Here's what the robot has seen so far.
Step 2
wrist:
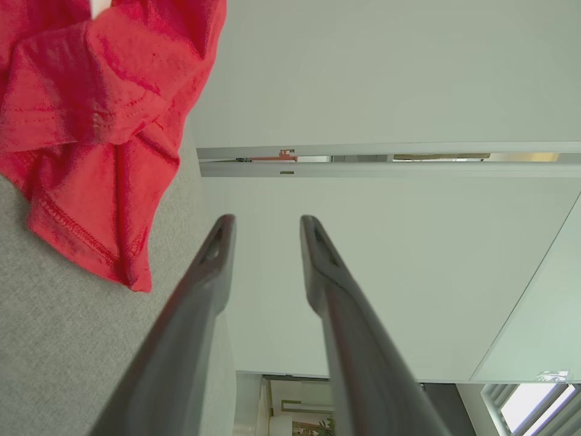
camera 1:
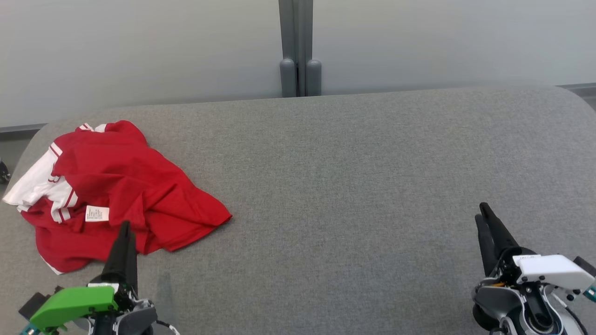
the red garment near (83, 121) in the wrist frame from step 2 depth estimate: 12 cm.
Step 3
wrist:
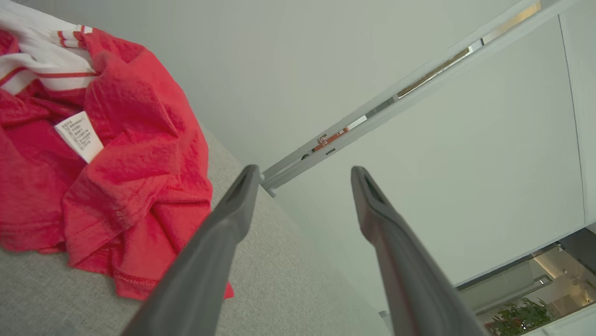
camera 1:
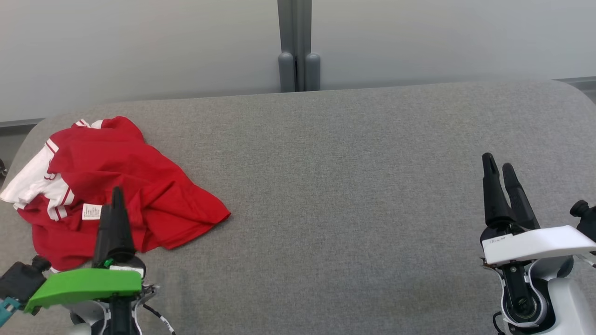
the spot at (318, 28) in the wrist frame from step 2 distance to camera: 59 cm.
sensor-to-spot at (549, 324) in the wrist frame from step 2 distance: 107 cm.
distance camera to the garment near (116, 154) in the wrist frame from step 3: 17 cm.
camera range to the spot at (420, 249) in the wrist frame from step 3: 7 cm.
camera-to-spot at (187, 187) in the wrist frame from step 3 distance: 23 cm.
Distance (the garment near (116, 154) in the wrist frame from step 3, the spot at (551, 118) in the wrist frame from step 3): 110 cm.
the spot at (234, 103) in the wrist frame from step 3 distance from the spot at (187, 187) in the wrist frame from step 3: 51 cm.
